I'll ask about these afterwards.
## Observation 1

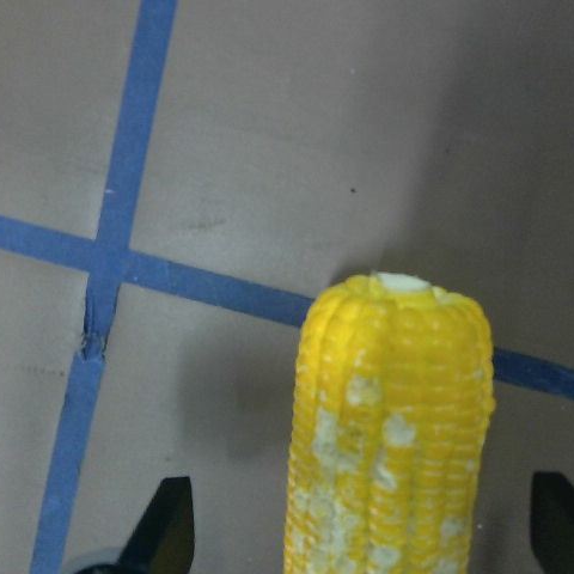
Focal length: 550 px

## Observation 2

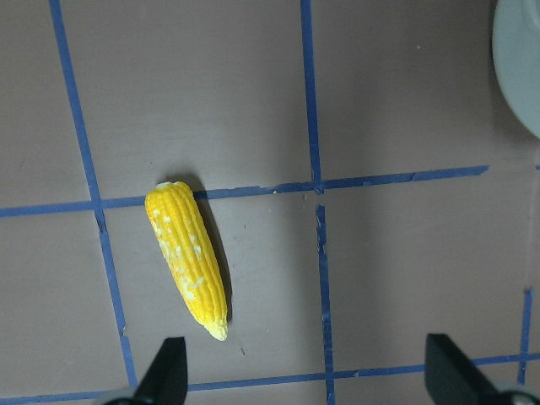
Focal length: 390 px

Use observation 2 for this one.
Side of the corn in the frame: left.
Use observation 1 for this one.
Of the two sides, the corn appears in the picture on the right.
